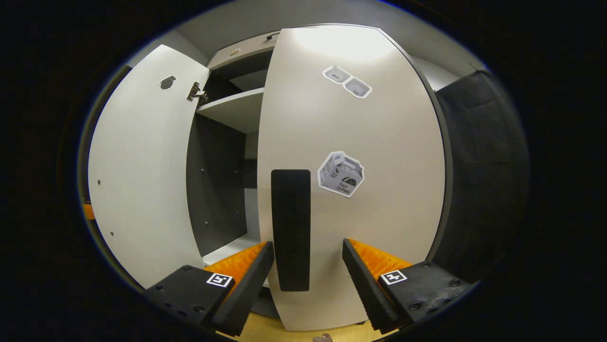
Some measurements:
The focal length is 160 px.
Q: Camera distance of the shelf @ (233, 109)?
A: 31.1 cm.
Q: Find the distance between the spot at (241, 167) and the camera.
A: 50.4 cm.
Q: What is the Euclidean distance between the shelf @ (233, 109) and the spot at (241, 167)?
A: 25.1 cm.
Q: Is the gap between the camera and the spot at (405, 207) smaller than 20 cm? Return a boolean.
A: True
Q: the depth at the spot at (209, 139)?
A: 34.6 cm.
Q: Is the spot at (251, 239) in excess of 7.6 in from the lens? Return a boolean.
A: True
